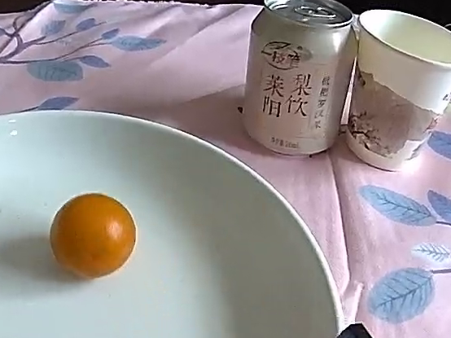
Sweeping across the picture rightward, which of the paper cup or the orange fruit at pixel (94, 232) gets touched first?
the orange fruit

In image pixels, stepping by dx = x of the orange fruit at pixel (94, 232) minus x of the paper cup moves you which way, left or right?
left

Counting pixel rows from the top of the image, which of the orange fruit at pixel (94, 232) or the paper cup has the lower row index?
the paper cup

